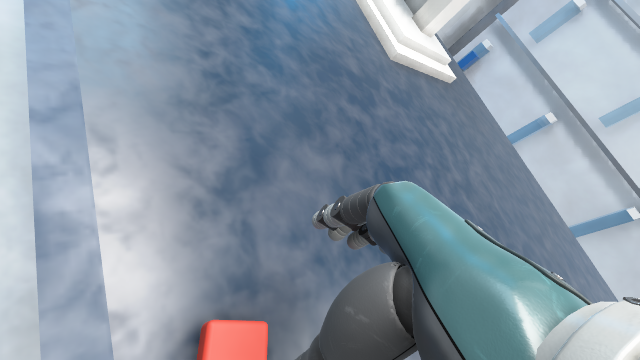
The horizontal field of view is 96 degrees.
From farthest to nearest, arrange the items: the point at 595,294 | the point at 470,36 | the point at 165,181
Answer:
the point at 470,36 → the point at 595,294 → the point at 165,181

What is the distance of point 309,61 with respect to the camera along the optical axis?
0.547m

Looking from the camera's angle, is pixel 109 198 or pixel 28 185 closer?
pixel 109 198

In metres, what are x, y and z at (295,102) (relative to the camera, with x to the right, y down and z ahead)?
(-0.039, -0.123, 0.457)

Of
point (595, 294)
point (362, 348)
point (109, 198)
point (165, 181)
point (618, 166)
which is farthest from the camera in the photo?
point (618, 166)

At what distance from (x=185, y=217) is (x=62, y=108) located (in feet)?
0.462

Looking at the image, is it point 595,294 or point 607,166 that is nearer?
point 595,294

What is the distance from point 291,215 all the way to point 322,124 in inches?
7.44

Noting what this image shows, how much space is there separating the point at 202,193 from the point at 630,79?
8.241 ft

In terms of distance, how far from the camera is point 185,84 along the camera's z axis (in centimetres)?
34.5

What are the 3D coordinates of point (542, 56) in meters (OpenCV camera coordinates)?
(1.559, -0.865, 2.016)

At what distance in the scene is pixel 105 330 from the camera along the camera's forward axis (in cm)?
19.9

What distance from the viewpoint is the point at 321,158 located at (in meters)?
0.428

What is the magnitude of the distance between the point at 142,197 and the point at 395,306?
9.69 inches

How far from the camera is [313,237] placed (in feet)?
1.138

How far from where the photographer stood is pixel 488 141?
3.344ft

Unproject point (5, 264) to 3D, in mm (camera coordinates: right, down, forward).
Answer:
(-798, 214, 730)

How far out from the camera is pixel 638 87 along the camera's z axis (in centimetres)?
169.7

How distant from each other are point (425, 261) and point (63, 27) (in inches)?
15.55

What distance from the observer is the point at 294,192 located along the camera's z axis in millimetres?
364

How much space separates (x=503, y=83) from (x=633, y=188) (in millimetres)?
1036

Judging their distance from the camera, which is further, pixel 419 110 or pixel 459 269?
pixel 419 110

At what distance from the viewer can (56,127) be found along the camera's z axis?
0.794 feet
